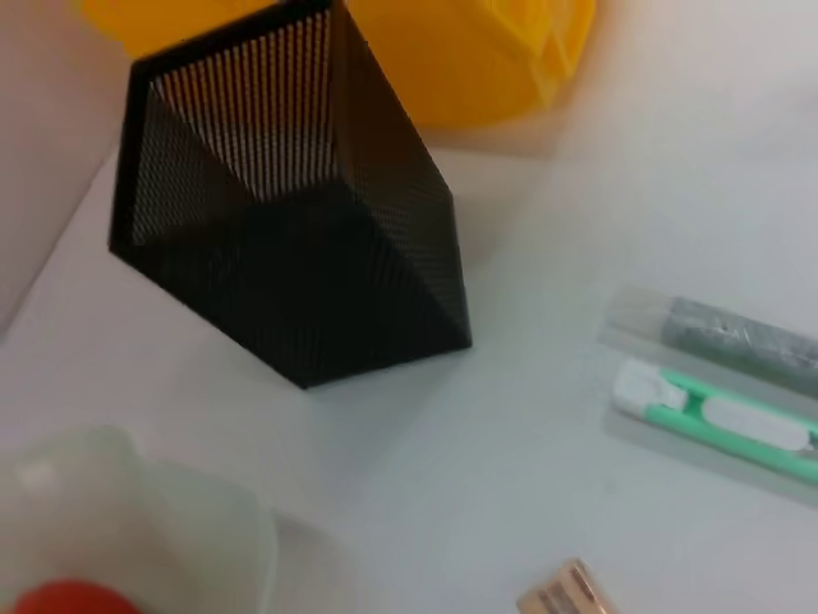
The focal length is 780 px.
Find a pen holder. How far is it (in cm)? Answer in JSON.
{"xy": [283, 198], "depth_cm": 19.7}
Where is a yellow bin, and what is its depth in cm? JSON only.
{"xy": [464, 63], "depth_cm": 27.3}
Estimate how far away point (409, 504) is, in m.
0.26
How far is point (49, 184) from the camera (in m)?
0.38
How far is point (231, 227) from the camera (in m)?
0.21
